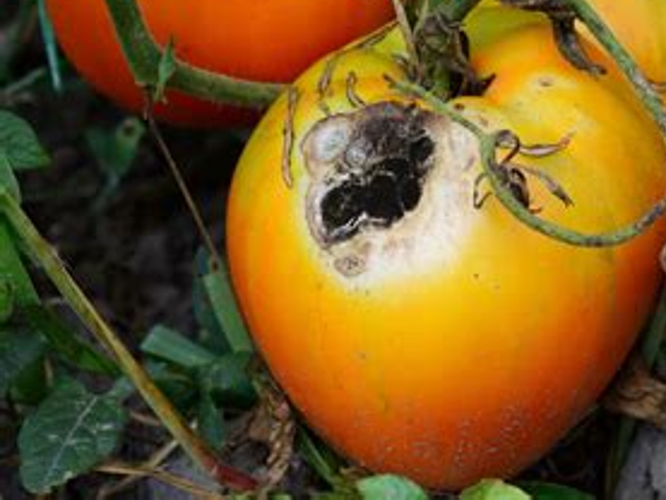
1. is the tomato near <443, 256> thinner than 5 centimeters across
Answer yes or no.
No.
